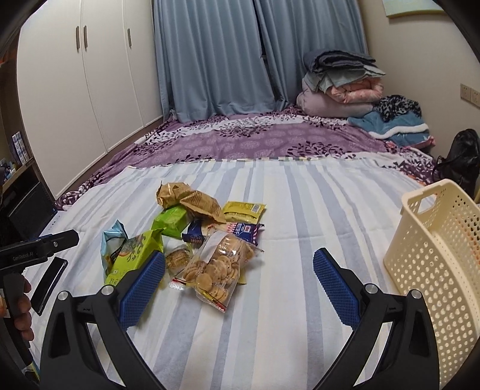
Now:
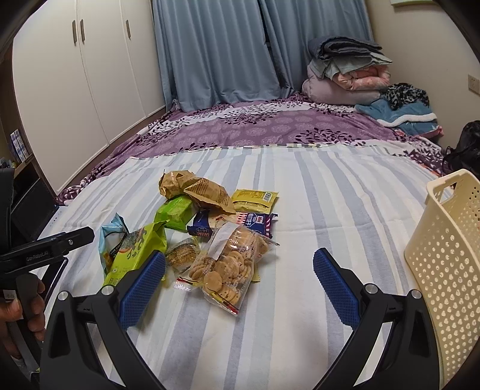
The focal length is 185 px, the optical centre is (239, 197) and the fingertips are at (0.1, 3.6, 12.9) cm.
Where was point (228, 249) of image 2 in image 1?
[218, 254]
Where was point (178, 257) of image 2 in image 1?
[174, 261]
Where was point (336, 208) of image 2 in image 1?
[319, 219]
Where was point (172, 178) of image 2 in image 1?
[169, 189]
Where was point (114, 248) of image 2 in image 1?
[114, 252]
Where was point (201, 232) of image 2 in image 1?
[195, 239]
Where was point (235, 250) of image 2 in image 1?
[224, 254]
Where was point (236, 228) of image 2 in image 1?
[225, 235]
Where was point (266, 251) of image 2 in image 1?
[252, 256]
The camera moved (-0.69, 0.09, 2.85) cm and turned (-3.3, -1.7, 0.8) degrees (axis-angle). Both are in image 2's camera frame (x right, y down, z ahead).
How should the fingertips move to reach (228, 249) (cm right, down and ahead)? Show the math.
Same point in image 1: (218, 254)
Lens distortion: small
With the camera's turn undone = (218, 254) rotated by (3.3, 1.7, -0.8) degrees = (225, 243)
Parallax in y = 243 - 249 = -6 px, too small to triangulate
Estimated depth ≈ 18.6 cm
Right of the camera ≈ -1.1 cm
Down from the camera ≈ 5.4 cm
Offset = (right, down, depth) - fingertips = (-1.1, 5.4, 18.6) - (0.1, 3.6, 12.9) = (-1.2, 1.8, 5.7) cm
Between the fingers? no
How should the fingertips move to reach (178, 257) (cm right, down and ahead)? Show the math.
Same point in image 1: (174, 261)
Lens distortion: small
With the camera's turn undone = (174, 261) rotated by (3.3, 1.7, -0.8) degrees = (182, 250)
Parallax in y = 250 - 257 = -7 px, too small to triangulate
Estimated depth ≈ 22.0 cm
Right of the camera ≈ -7.8 cm
Down from the camera ≈ 7.7 cm
Offset = (right, down, depth) - fingertips = (-7.8, 7.7, 22.0) - (0.1, 3.6, 12.9) = (-7.9, 4.1, 9.1) cm
Between the fingers? no
